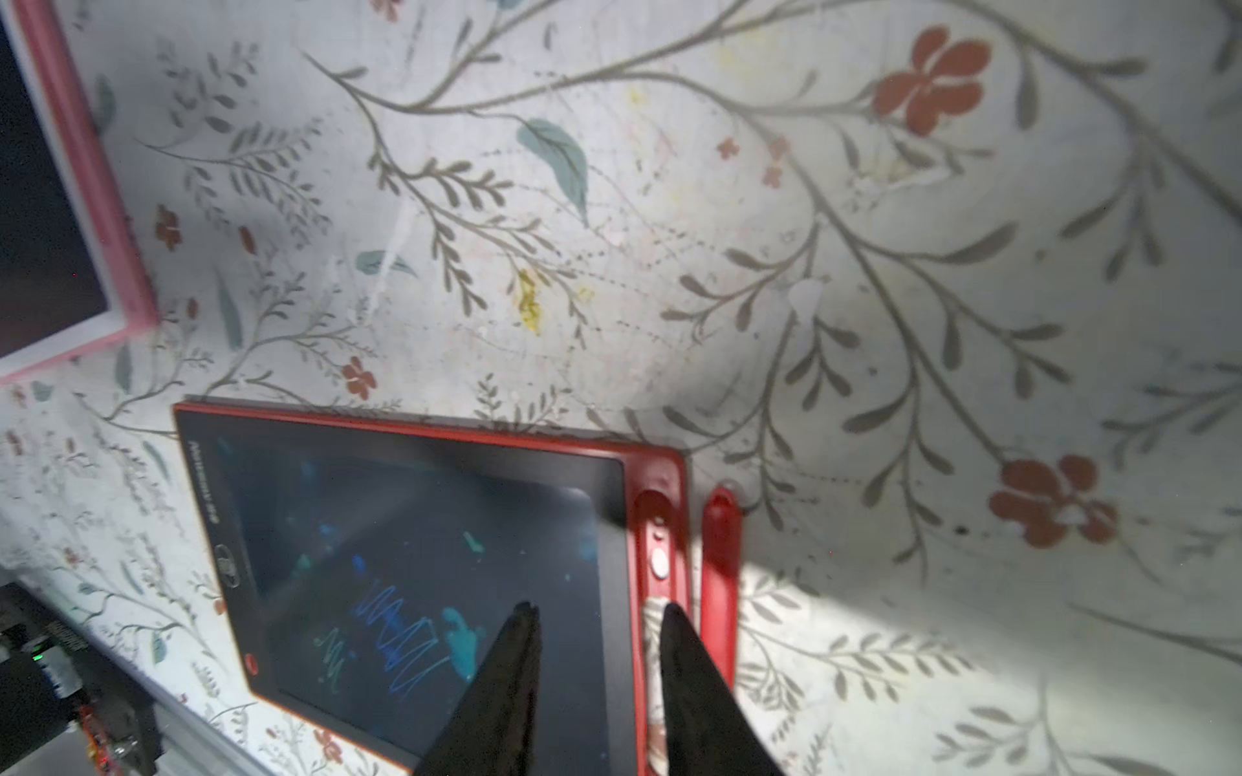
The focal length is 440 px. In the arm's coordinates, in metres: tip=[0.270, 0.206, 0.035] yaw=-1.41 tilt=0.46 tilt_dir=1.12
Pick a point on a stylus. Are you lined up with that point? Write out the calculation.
Stylus: at (722, 513)
Going straight down, the gripper lands at: (636, 568)
Gap right in the image ≈ 0.020 m
Gap up in the image ≈ 0.019 m
Image right, in the arm's axes = (cos(yaw), sin(yaw)) = (cos(-1.41), sin(-1.41)) = (0.160, -0.987)
Image up, in the arm's axes = (-sin(yaw), cos(yaw)) = (0.987, 0.160)
Move = gap right × image right + gap up × image up = 0.020 × (0.160, -0.987) + 0.019 × (0.987, 0.160) = (0.022, -0.017) m
New position = tip + move = (0.270, 0.206) + (0.022, -0.017) = (0.292, 0.189) m
Length of the move = √(0.022² + (-0.017)²) = 0.028 m
Lined up (within 0.02 m)? 0.028 ≥ 0.02, so no
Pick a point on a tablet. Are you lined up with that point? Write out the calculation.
Tablet: at (385, 531)
Going straight down, the gripper lands at: (636, 568)
Gap right in the image ≈ -0.091 m
Gap up in the image ≈ -0.010 m, ignoring height (the point only appears above the landing spot because of the viewpoint)
Image right, in the arm's axes = (cos(yaw), sin(yaw)) = (cos(-1.41), sin(-1.41)) = (0.160, -0.987)
Image up, in the arm's axes = (-sin(yaw), cos(yaw)) = (0.987, 0.160)
Move = gap right × image right + gap up × image up = -0.091 × (0.160, -0.987) + (-0.010) × (0.987, 0.160) = (-0.024, 0.088) m
New position = tip + move = (0.270, 0.206) + (-0.024, 0.088) = (0.246, 0.294) m
Length of the move = √((-0.024)² + 0.088²) = 0.091 m
Lined up (within 0.02 m)? 0.091 ≥ 0.02, so no
